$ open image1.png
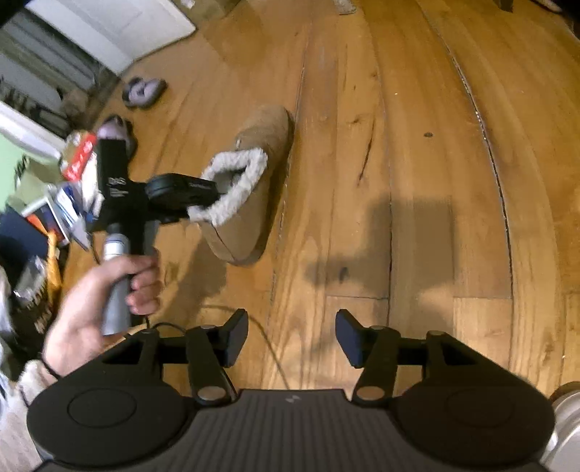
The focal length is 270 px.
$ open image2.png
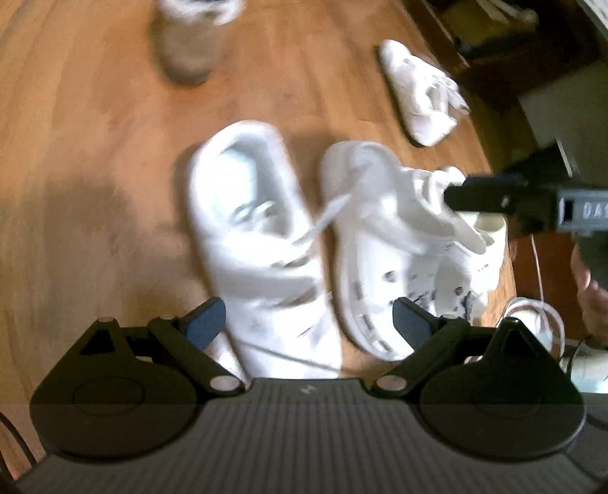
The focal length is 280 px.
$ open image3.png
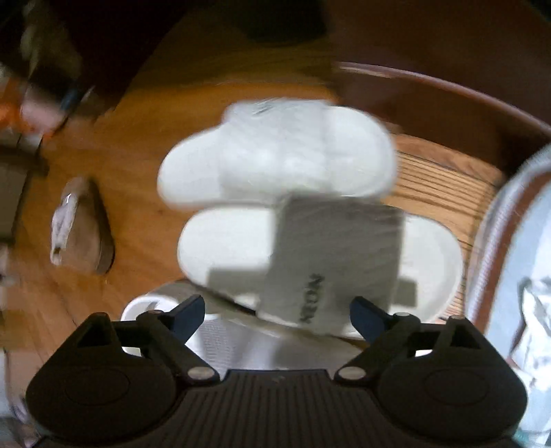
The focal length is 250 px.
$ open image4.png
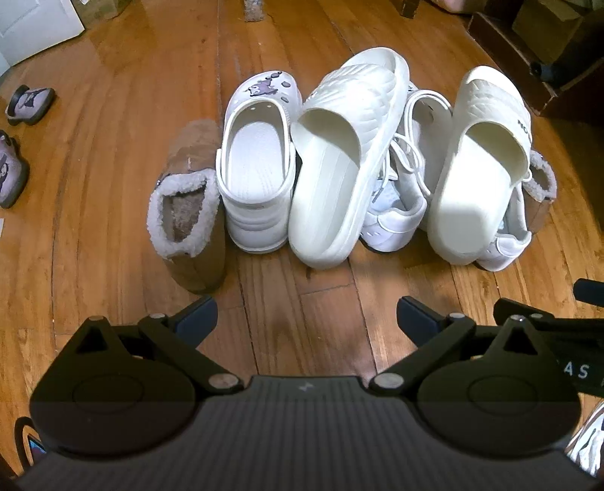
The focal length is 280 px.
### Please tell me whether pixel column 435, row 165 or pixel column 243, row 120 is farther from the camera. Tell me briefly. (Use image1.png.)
Pixel column 243, row 120.

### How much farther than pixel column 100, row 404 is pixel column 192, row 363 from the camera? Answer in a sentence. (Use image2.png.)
It's 0.024 m deeper.

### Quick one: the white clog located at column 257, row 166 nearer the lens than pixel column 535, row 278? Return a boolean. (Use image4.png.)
true

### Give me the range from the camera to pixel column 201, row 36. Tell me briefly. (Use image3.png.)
Roughly 0.464 m from the viewpoint.

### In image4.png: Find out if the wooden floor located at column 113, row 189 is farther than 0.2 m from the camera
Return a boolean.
true

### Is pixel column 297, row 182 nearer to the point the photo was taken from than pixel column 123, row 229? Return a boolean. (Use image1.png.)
false

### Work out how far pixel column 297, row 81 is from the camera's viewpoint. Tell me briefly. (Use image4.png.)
Roughly 0.428 m.

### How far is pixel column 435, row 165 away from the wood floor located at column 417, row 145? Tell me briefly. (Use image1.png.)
Around 0.034 m.

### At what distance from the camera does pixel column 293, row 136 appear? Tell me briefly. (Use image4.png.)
Roughly 0.284 m.

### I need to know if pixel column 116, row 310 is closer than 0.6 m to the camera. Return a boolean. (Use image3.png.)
true

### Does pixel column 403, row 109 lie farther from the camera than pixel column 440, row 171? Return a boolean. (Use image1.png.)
true

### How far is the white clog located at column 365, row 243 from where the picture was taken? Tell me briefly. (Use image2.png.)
About 0.286 m from the camera.

